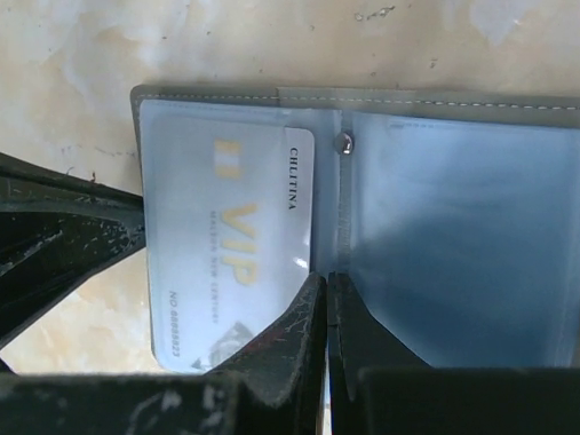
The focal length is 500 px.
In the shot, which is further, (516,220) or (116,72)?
(116,72)

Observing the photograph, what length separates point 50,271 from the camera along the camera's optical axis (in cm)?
16.0

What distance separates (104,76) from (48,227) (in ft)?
0.21

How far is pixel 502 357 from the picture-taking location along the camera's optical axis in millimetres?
124

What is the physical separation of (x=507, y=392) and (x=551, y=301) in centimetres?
9.7

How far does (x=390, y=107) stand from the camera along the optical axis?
5.19 inches

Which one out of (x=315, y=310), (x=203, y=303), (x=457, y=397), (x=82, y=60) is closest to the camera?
(x=457, y=397)

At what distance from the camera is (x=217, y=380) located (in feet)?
0.11

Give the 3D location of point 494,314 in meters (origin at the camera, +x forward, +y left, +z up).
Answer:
(0.123, -0.053, -0.025)

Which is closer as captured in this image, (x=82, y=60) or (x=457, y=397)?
(x=457, y=397)

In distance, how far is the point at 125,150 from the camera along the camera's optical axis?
190mm

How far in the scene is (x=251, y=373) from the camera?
77 mm

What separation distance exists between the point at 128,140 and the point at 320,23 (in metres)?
0.09

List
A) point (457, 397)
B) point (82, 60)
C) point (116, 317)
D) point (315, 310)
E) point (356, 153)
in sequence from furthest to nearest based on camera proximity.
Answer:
point (116, 317) → point (82, 60) → point (356, 153) → point (315, 310) → point (457, 397)

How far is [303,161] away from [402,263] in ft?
0.13

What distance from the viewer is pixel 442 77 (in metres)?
0.13

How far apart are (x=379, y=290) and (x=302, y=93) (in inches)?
2.43

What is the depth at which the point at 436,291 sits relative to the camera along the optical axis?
131 mm

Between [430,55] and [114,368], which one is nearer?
[430,55]

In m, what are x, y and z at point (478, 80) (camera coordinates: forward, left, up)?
(0.122, -0.048, 0.035)

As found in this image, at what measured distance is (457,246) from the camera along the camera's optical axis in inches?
4.91

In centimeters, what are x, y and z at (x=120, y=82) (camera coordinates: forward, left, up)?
(18.3, 6.0, 4.8)

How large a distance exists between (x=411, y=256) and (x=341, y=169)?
32 millimetres
